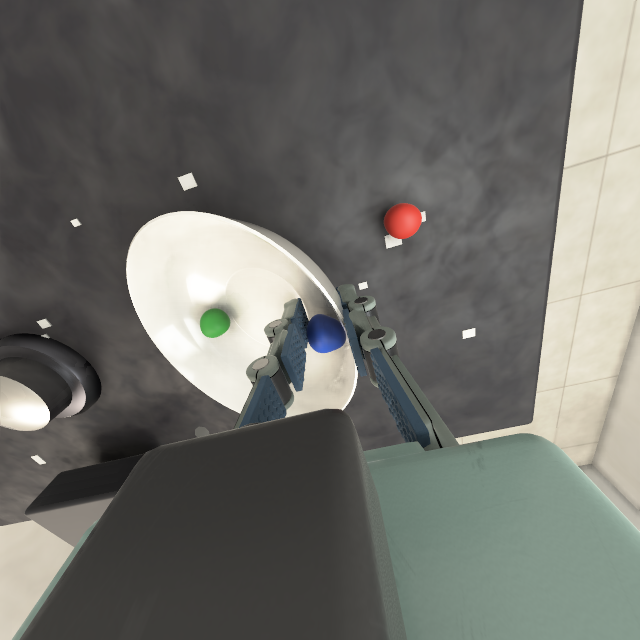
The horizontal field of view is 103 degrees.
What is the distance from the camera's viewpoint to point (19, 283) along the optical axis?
237 millimetres

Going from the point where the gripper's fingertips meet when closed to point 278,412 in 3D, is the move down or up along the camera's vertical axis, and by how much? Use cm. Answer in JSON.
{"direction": "down", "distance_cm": 4.2}

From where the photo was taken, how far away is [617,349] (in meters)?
1.140

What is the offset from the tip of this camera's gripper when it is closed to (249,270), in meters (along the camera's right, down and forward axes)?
(-0.060, -0.040, 0.034)

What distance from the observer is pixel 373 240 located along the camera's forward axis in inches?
8.71

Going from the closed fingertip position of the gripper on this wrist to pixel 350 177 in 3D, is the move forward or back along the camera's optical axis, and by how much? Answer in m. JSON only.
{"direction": "forward", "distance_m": 0.027}

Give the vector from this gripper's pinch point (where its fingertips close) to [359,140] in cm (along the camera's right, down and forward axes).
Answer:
(2.8, -13.4, 1.6)

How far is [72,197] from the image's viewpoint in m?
0.205

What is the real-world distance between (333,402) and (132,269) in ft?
0.592

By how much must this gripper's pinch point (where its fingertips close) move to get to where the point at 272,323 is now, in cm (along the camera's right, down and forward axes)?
(-3.2, 0.3, -1.6)

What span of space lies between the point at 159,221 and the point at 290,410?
180 mm

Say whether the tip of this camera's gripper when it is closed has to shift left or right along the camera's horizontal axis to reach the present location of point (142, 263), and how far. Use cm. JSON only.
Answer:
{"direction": "left", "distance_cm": 13.2}

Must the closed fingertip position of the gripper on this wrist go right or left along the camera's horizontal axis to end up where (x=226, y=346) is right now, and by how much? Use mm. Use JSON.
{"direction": "left", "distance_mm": 99}

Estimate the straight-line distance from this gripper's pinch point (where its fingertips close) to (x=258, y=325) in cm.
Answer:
9.1

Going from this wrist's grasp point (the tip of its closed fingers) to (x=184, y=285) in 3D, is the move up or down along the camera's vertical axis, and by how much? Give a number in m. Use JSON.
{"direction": "up", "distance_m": 0.030}

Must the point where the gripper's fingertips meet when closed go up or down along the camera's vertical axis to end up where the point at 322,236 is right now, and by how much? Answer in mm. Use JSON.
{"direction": "up", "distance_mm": 72}

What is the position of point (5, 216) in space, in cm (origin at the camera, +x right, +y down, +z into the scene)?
(-26.3, -8.7, 21.1)

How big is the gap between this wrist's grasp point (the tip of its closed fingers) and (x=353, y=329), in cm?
5.0

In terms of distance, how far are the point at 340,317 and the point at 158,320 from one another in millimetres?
178

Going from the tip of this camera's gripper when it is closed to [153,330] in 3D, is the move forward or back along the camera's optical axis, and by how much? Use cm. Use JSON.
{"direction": "forward", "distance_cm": 5.2}
